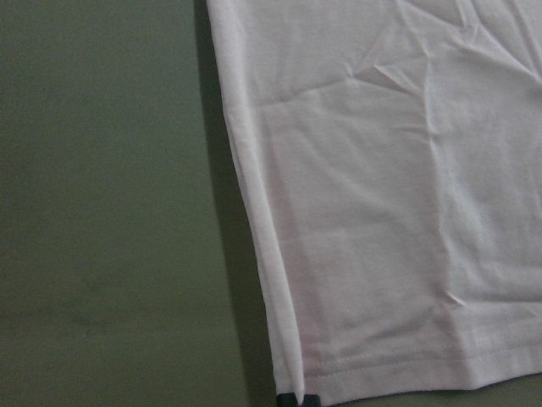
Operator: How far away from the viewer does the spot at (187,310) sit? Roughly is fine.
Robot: 0.17 meters or so.
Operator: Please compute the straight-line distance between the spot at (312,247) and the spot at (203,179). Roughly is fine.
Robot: Estimated: 0.06 meters.
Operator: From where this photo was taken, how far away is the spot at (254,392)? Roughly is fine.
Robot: 0.17 meters, roughly.
